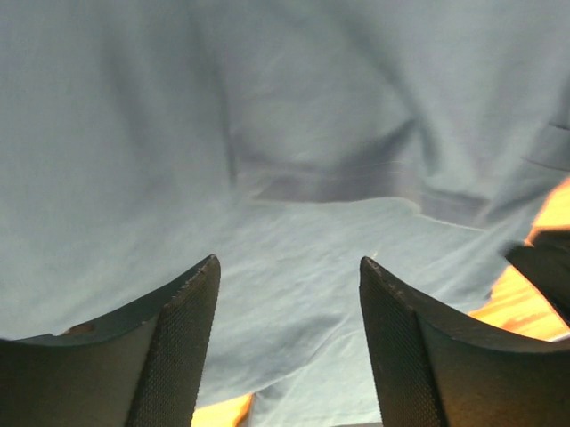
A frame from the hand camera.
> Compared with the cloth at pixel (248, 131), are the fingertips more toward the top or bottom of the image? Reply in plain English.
The fingertips are closer to the bottom edge than the cloth at pixel (248, 131).
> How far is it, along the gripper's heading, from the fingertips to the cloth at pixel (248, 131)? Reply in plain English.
The cloth at pixel (248, 131) lies ahead of the gripper tips, along the gripper axis, by 51 millimetres.
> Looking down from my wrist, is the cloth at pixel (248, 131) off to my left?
yes
